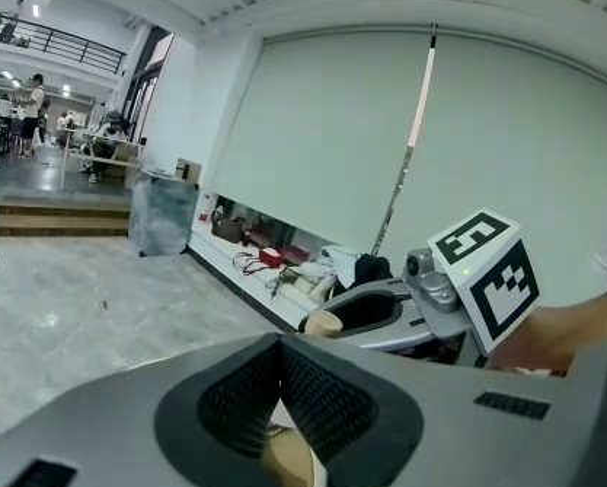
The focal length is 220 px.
Q: From the camera, how far is the point at (466,166) (m)? Digits only.
A: 1.21
Q: the depth at the point at (159,254) (m)? Digits only.
A: 1.95
Q: From the camera, how far is the point at (424,352) (m)? Digits only.
A: 0.15
Q: Which sits further from the lens, the point at (175,261) or the point at (419,98)?
A: point at (175,261)
Q: depth of the point at (283,130)
Answer in m. Digits only.
A: 1.81
